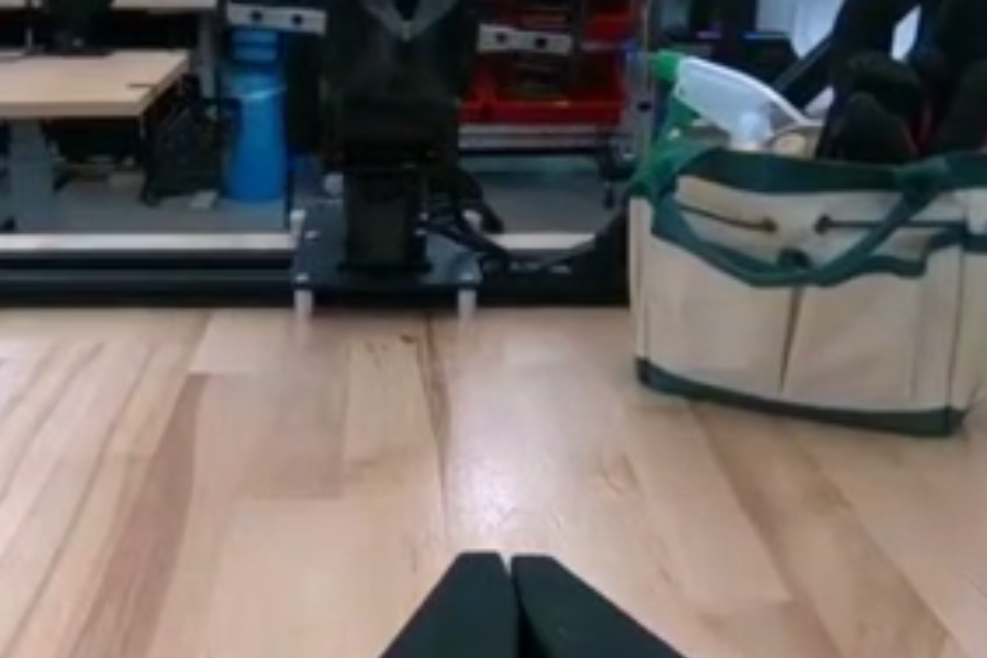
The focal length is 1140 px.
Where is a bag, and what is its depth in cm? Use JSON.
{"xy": [838, 274], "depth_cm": 53.6}
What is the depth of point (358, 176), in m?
0.73
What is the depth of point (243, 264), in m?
0.81
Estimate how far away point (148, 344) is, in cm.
69.3
